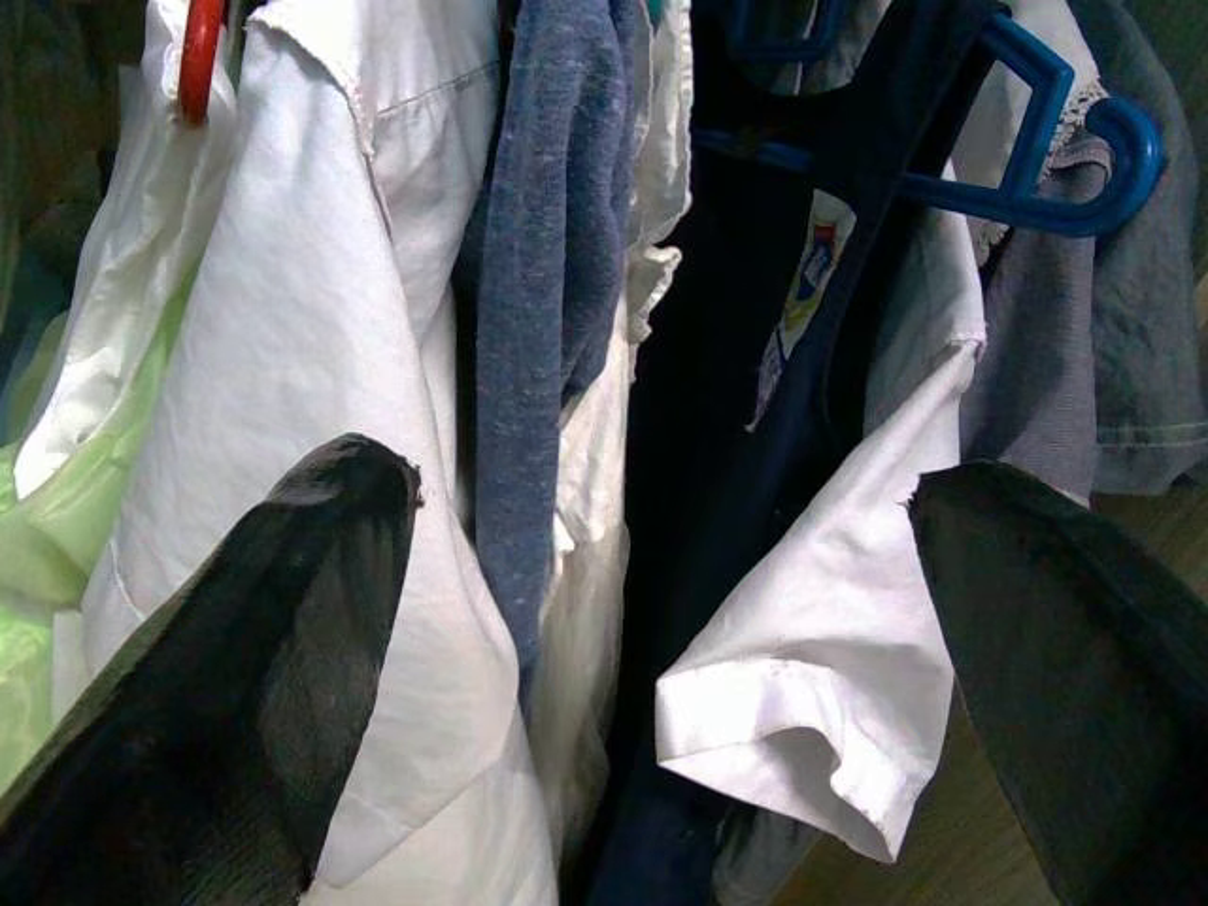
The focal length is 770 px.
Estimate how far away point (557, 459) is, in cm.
28.2
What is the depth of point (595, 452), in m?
0.32
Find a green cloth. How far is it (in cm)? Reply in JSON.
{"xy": [51, 529], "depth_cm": 21.5}
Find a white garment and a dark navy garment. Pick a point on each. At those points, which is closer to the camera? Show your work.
White garment: pixel (803, 706), depth ~ 27.4 cm
Dark navy garment: pixel (655, 822), depth ~ 39.1 cm
Depths: 27.4 < 39.1
Closer to the camera: white garment
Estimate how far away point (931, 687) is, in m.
0.28
